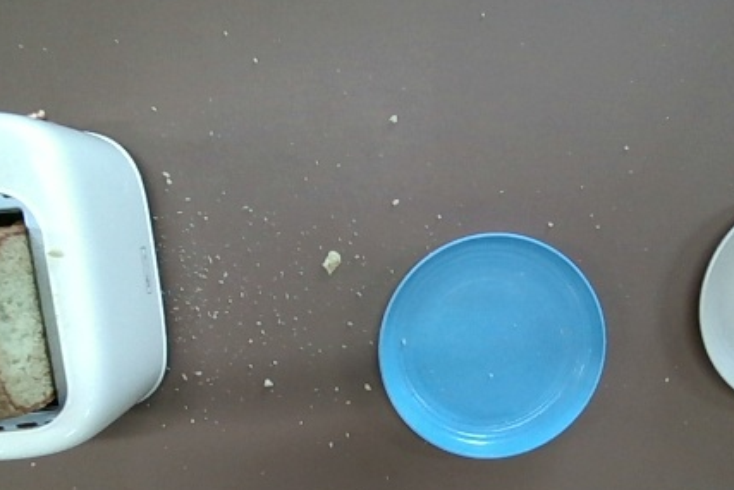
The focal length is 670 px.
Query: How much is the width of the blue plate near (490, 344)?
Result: 0.200 m
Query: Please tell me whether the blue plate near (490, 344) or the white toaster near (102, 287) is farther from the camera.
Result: the blue plate
